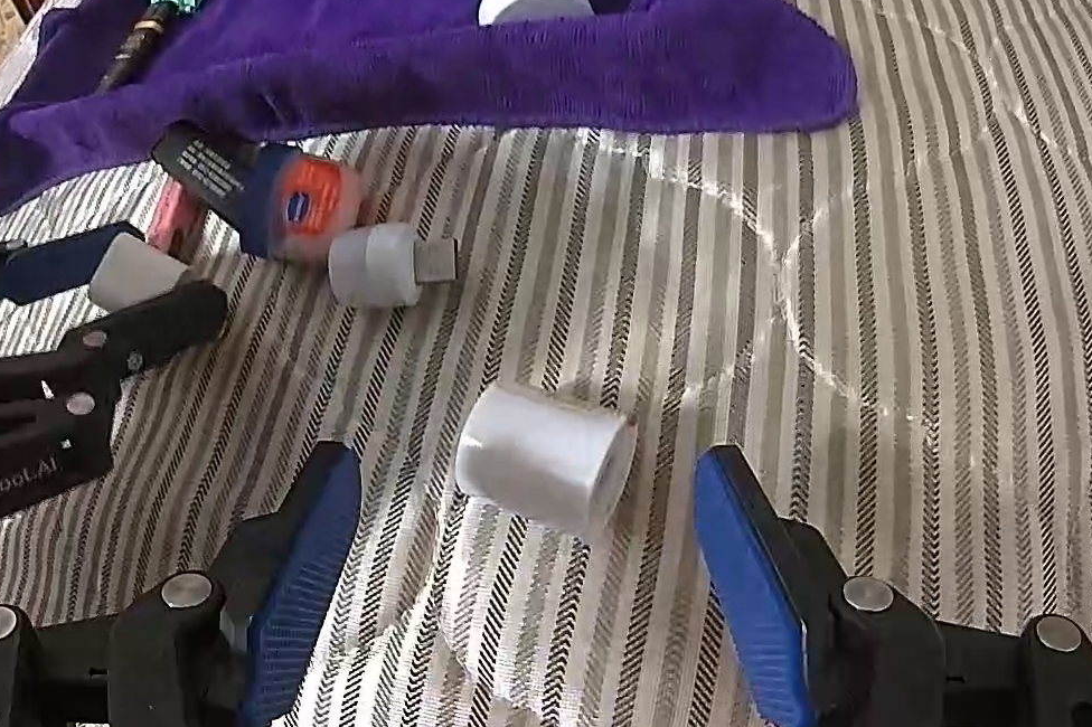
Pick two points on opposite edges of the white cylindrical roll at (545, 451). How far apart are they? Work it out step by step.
Actual span ~ 2.6 cm
Opposite edges: (521, 515), (565, 400)
Span in pixels = sqrt((565 - 521)**2 + (515 - 400)**2) = 123 px
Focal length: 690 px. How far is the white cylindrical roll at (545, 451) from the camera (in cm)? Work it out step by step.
Distance = focal length * actual span / span in pixels = 690 * 2.6 / 123 = 14.6 cm
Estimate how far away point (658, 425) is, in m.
0.158
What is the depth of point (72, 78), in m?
0.301
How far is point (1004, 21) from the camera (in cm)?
19.0
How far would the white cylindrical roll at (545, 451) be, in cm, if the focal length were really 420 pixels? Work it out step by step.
Distance = focal length * actual span / span in pixels = 420 * 2.6 / 123 = 8.9 cm
